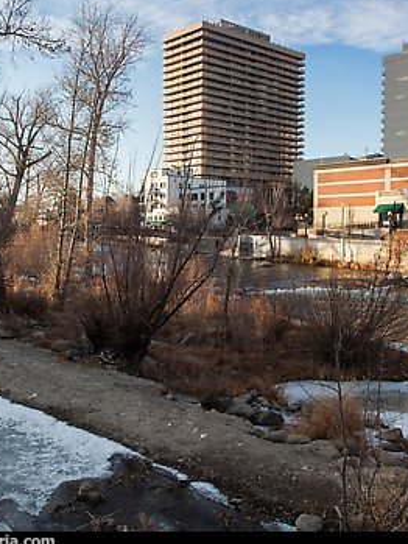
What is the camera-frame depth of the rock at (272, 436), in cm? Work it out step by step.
Edge pixels: (253, 433), (287, 435)
Physical size parallel to the image plane ~ 37.5 cm
Apparent size = sqrt((287 - 253)**2 + (435 - 433)**2) = 34 px
Focal length ~ 500 px
Depth = focal length * physical size / apparent size = 500 * 37.5 / 34 = 551.5 cm
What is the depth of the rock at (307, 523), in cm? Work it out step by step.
Edge pixels: (294, 522), (323, 522)
Physical size parallel to the image plane ~ 20.1 cm
Apparent size = 323 - 294 = 29 px
Depth = focal length * physical size / apparent size = 500 * 20.1 / 29 = 346.6 cm
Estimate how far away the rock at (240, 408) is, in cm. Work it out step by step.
Edge pixels: (229, 404), (254, 413)
Physical size parallel to the image plane ~ 35.9 cm
Apparent size = sqrt((254 - 229)**2 + (413 - 404)**2) = 27 px
Depth = focal length * physical size / apparent size = 500 * 35.9 / 27 = 664.8 cm
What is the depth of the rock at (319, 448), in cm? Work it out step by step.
Edge pixels: (306, 444), (340, 457)
Physical size parallel to the image plane ~ 37.6 cm
Apparent size = sqrt((340 - 306)**2 + (457 - 444)**2) = 36 px
Depth = focal length * physical size / apparent size = 500 * 37.6 / 36 = 522.2 cm
